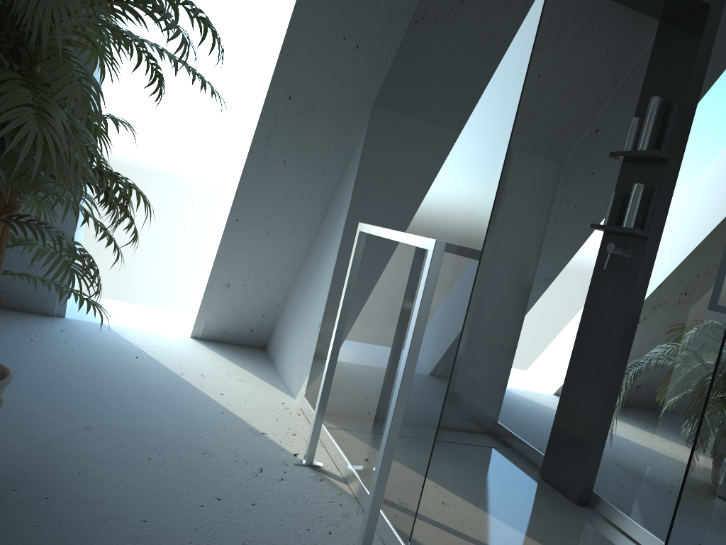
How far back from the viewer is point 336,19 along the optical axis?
7.97 ft

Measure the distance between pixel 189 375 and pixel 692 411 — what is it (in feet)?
6.74

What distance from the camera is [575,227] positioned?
2.85 meters

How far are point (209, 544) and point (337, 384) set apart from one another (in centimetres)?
93

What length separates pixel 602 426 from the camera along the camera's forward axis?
7.90ft

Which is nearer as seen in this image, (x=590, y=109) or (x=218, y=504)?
(x=218, y=504)

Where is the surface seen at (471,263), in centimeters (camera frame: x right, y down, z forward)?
(28, -2, 162)

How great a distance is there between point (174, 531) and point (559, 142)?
232 centimetres

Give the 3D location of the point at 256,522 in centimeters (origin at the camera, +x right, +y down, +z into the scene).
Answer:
(-29, 68, 172)

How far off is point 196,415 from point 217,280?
105 cm

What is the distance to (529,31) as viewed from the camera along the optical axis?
1580 mm

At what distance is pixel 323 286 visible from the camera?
285cm

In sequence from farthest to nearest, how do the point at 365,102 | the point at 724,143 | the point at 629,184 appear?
the point at 365,102, the point at 629,184, the point at 724,143

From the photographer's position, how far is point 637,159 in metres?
2.46

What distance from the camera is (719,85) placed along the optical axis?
226cm

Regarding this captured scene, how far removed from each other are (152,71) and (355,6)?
1.01 meters

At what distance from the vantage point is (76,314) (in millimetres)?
3476

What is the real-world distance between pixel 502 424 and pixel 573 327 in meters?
0.66

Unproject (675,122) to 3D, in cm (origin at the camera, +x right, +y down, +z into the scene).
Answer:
(116, -56, 233)

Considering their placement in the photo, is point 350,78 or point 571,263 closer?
point 350,78

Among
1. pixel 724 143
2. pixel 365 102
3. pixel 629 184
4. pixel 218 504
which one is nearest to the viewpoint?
pixel 218 504

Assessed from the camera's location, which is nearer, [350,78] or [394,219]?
[394,219]

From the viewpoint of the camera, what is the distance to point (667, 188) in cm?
234
